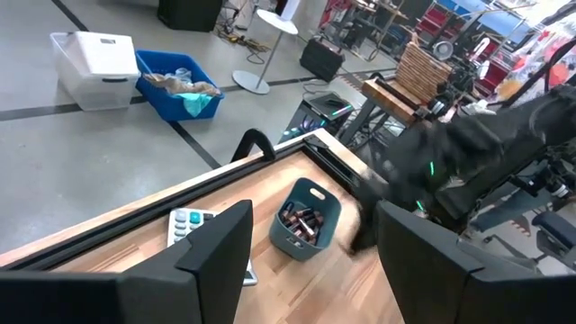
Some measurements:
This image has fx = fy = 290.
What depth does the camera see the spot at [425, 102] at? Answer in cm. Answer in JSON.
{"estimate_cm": 181.8}
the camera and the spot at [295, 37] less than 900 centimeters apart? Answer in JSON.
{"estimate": true}
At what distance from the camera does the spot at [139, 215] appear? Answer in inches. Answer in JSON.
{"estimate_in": 16.9}
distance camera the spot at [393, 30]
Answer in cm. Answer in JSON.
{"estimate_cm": 468.6}
